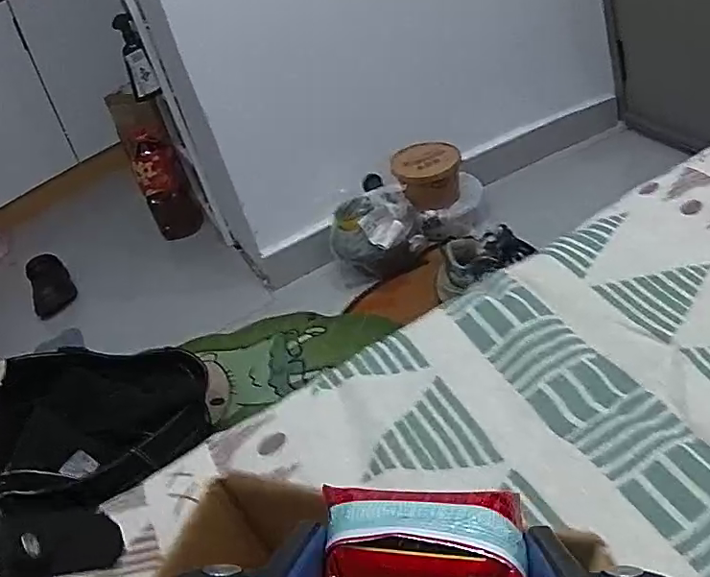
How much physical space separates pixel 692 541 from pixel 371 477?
0.165m

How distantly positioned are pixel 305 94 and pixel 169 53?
10.69 inches

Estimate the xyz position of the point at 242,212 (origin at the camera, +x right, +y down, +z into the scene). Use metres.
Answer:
(-0.221, -0.150, 1.390)

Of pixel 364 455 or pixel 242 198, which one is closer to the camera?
pixel 364 455

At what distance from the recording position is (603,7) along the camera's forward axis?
1491mm

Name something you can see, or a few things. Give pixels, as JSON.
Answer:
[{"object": "pale blue band", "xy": [424, 518]}]

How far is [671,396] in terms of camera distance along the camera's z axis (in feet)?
1.116

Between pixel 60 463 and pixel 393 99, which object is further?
pixel 393 99

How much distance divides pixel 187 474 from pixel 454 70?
1.195 metres

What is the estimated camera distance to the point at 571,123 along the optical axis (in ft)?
5.181

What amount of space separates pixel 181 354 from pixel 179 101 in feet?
1.784

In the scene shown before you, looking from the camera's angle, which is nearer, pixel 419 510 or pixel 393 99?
pixel 419 510

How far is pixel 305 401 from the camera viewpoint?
0.425 metres

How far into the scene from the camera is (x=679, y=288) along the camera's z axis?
1.315 ft

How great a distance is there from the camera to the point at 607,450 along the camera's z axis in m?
0.329

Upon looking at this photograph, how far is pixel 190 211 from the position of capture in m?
1.750

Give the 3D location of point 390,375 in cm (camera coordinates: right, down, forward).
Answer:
(2.1, 5.1, 42.2)

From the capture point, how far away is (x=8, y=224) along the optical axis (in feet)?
7.512
